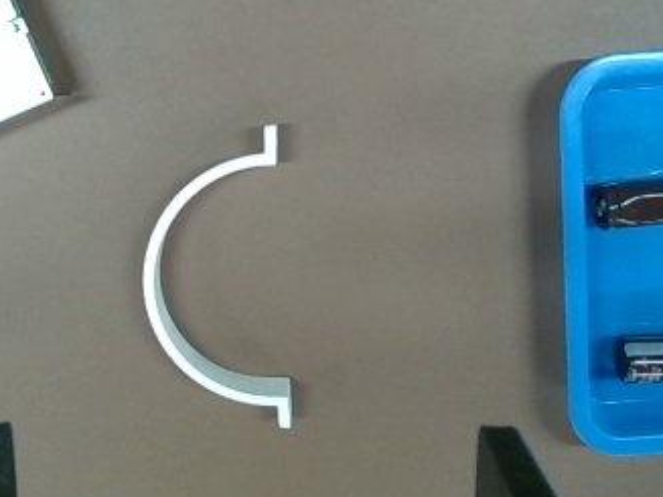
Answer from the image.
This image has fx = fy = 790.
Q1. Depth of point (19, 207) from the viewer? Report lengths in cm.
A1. 51.1 cm.

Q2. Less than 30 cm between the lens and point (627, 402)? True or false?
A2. False.

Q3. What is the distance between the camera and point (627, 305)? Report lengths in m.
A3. 0.548 m.

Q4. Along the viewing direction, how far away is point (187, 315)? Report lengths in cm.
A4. 53.4 cm.

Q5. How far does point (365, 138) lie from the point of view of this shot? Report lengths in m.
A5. 0.514 m.

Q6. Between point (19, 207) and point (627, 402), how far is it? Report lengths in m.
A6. 0.433 m.

